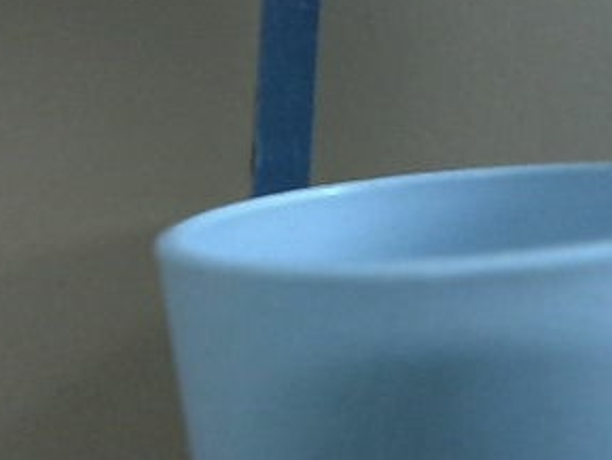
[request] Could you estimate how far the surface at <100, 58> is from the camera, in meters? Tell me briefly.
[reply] 0.162 m from the camera.
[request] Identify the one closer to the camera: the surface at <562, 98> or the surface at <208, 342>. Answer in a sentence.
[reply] The surface at <208, 342> is closer.
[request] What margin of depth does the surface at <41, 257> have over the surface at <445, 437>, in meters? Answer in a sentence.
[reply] The surface at <41, 257> is farther by 0.056 m.
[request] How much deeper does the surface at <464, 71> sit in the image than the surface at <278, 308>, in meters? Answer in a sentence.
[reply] That's about 0.057 m.
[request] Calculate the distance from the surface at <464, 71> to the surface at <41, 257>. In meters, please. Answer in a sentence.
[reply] They're about 0.078 m apart.
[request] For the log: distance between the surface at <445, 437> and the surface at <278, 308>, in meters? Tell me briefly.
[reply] Close to 0.024 m.
